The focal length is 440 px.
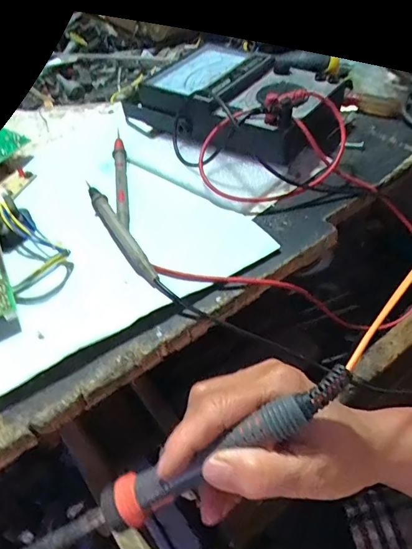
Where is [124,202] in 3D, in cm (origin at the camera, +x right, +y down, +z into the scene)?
(-6.7, -5.9, 36.3)

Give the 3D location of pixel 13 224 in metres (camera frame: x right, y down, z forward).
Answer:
(-0.149, -0.039, 0.340)

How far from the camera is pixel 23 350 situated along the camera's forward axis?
279mm

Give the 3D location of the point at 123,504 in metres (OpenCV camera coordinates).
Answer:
(-0.044, 0.123, 0.236)

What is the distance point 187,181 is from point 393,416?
233 millimetres

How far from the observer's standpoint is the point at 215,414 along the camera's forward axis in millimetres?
230

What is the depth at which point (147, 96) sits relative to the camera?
0.40m

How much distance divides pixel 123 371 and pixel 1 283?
0.349 feet

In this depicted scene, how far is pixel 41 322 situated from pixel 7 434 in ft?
0.24

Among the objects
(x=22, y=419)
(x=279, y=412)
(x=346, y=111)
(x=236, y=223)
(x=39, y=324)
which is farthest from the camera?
(x=346, y=111)

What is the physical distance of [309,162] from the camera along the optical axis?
1.191 ft

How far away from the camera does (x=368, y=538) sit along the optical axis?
0.43 metres

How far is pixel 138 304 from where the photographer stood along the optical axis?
0.951 ft

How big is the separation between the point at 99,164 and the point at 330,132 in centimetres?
21.3

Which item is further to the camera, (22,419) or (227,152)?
(227,152)

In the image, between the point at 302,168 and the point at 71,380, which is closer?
the point at 71,380

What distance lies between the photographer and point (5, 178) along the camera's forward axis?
405mm

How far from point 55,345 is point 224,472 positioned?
0.428 ft

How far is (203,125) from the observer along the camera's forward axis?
383mm

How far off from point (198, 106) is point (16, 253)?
0.19m

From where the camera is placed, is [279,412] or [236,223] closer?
[279,412]

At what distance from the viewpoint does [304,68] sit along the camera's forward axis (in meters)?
0.40

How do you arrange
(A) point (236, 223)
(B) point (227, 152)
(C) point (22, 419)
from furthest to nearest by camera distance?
(B) point (227, 152) > (A) point (236, 223) > (C) point (22, 419)
